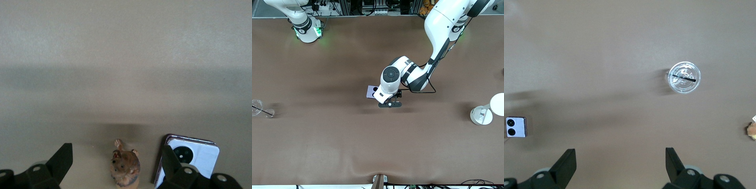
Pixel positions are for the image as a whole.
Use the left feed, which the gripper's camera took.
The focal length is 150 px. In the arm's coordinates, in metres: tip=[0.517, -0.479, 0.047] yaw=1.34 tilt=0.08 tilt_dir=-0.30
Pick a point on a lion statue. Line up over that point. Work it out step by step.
Lion statue: at (125, 167)
Spot straight below the gripper: (117, 153)
Offset right in the image ≈ 0.008 m
Offset up in the image ≈ -0.009 m
Image right, in the arm's axes = (cos(yaw), sin(yaw)) = (cos(1.34), sin(1.34)) = (0.229, 0.973)
Image up, in the arm's axes = (-sin(yaw), cos(yaw)) = (-0.973, 0.229)
Move = offset right × image right + offset up × image up = 0.008 × (0.229, 0.973) + (-0.009) × (-0.973, 0.229) = (0.011, 0.006) m
Goal = tip + move = (0.517, -0.479) + (0.011, 0.006) = (0.528, -0.473) m
Length of the move = √(0.011² + 0.006²) = 0.013 m
Lined up before moving (within 0.02 m)? 0.013 < 0.02, so yes
